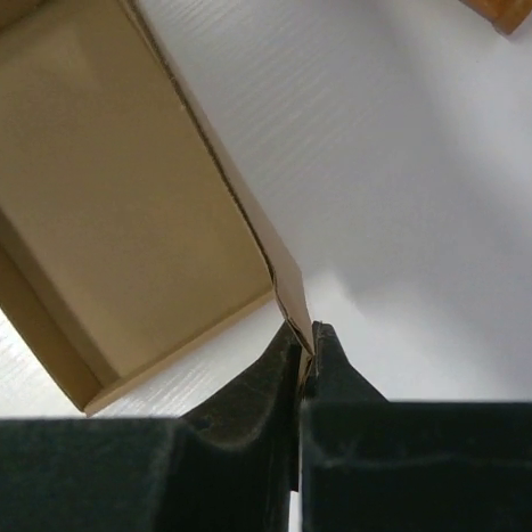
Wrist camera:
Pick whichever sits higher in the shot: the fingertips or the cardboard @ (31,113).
The cardboard @ (31,113)
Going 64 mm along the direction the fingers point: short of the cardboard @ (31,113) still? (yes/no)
Yes
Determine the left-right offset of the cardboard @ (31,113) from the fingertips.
Left by 156 mm
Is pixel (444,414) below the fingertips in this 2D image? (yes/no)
Yes
